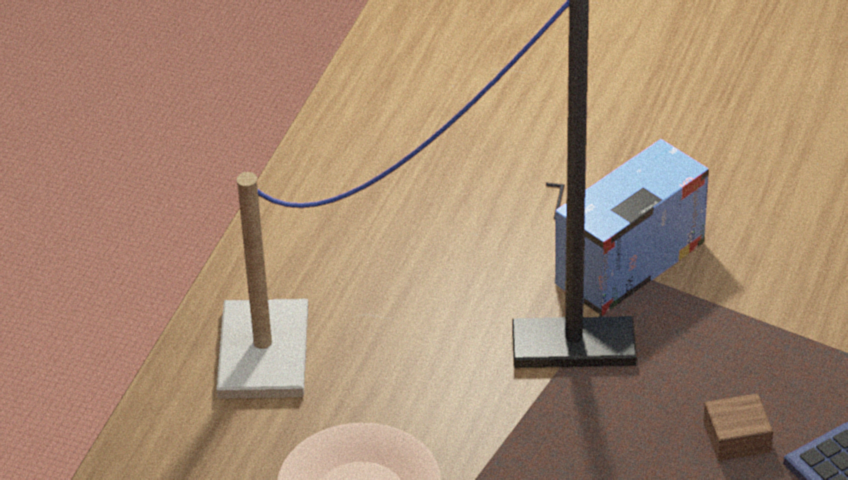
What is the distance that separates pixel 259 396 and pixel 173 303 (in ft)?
4.42

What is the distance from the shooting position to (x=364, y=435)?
2.36 meters

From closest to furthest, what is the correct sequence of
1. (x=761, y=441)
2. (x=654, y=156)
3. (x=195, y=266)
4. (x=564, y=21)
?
1. (x=761, y=441)
2. (x=654, y=156)
3. (x=564, y=21)
4. (x=195, y=266)

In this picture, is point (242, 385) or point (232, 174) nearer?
point (242, 385)

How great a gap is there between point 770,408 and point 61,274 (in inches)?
64.42

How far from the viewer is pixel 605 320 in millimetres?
2460

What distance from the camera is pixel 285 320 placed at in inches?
97.30

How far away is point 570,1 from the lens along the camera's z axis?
217.5 cm

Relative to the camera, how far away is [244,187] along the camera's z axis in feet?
7.57

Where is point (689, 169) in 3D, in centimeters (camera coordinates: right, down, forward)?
(25.0, -6.7, 249.0)

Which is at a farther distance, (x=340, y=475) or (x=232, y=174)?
(x=232, y=174)

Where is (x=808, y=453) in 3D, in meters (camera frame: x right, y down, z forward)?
(0.339, 0.188, 2.328)

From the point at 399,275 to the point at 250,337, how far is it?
16.9 cm

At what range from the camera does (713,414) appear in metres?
2.35

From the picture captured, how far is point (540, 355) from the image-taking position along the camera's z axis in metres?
2.43

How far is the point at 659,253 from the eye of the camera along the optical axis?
8.212 feet

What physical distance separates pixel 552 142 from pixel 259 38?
157.6 centimetres
